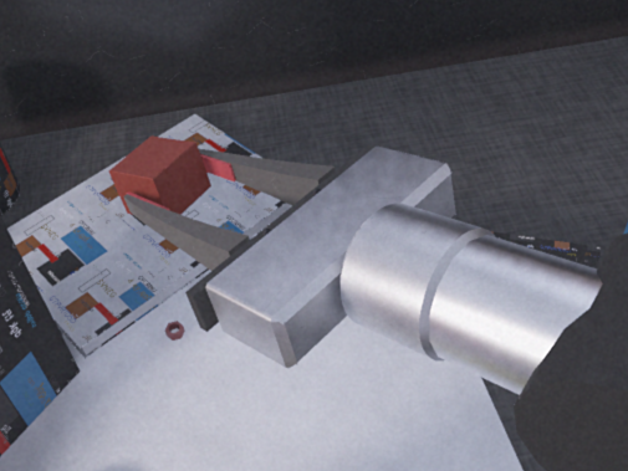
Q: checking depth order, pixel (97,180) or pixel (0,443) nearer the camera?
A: pixel (0,443)
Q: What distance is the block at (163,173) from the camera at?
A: about 39.5 cm
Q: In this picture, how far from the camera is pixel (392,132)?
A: about 71.7 cm
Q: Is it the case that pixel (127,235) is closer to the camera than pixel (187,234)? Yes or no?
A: no
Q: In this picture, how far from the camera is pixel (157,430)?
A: about 50.7 cm
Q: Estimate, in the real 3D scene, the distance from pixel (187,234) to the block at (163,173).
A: about 5.7 cm
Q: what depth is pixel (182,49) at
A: about 75.1 cm
